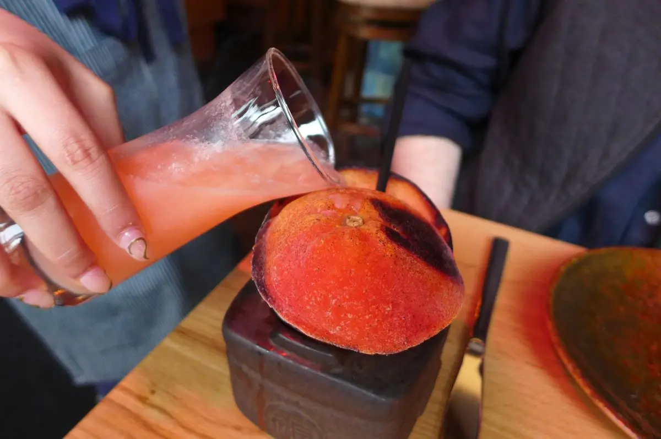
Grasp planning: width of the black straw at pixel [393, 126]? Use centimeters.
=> about 0.6 centimeters
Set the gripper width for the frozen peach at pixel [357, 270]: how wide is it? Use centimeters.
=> about 9.7 centimeters
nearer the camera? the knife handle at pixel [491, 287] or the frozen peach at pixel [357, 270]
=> the frozen peach
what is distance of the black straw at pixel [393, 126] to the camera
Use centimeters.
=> about 33.7 centimeters
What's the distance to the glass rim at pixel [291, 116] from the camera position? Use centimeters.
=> about 29.0 centimeters
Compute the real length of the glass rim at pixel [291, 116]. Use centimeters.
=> about 7.7 centimeters
